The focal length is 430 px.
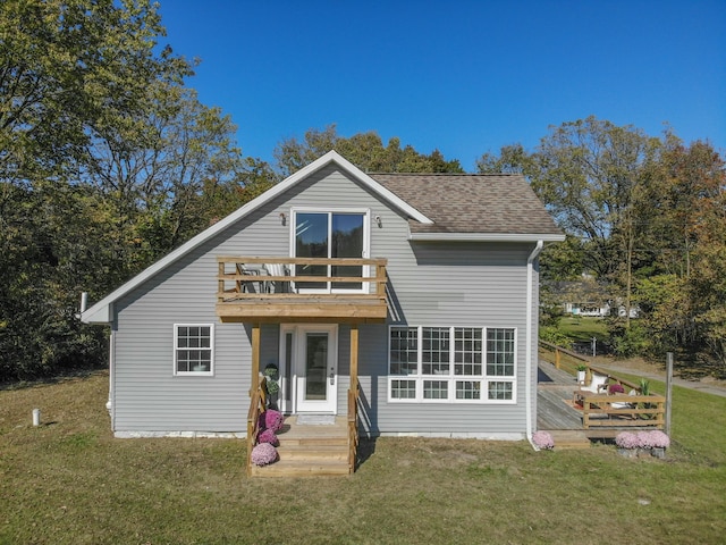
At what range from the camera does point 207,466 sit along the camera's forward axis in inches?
352

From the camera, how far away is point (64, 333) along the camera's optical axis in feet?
62.4

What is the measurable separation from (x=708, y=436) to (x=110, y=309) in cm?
1570

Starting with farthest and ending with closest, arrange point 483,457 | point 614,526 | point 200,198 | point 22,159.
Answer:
1. point 200,198
2. point 22,159
3. point 483,457
4. point 614,526

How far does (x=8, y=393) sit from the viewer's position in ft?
49.5

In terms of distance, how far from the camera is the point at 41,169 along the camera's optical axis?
1662 centimetres

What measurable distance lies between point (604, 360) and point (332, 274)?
2152cm

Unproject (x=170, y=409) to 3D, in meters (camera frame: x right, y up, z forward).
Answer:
(-4.72, -3.35, 10.59)

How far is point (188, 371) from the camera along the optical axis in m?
10.6

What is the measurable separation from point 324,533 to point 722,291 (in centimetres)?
2070

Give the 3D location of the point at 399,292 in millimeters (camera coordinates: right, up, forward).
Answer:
(928, -500, 10867)

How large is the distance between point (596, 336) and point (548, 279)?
843 cm

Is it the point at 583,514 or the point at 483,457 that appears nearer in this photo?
the point at 583,514

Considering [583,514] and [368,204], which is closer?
[583,514]

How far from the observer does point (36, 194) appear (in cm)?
1720

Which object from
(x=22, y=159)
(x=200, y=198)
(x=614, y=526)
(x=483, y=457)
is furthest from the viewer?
(x=200, y=198)

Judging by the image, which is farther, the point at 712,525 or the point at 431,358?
the point at 431,358

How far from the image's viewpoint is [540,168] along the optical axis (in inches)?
1169

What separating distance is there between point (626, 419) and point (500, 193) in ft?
21.8

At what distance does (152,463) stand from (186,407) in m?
1.72

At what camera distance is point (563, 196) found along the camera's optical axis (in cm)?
2828

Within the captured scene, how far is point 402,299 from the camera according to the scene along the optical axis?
10852 mm

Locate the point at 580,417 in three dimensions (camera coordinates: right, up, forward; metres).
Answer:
(5.72, -3.81, 11.37)
